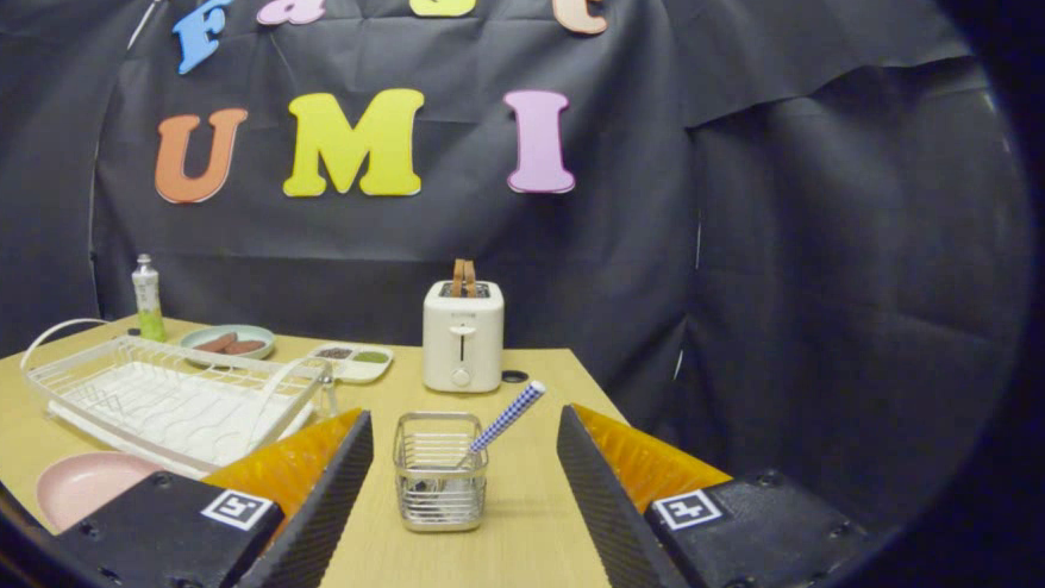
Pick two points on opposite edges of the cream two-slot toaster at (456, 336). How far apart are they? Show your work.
True size: about 11.8 cm
Edges: (422, 335), (502, 338)
Size in the image = sqrt((502 - 422)^2 + (338 - 335)^2) = 80 px
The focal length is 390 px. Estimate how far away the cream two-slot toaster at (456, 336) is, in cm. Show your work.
Depth = focal length * true size / size in the image = 390 * 11.8 / 80 = 57.5 cm
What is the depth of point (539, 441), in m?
0.42
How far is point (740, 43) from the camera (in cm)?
57.1
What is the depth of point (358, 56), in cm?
85.0
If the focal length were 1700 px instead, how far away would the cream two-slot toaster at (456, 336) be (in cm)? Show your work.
Depth = focal length * true size / size in the image = 1700 * 11.8 / 80 = 250.8 cm
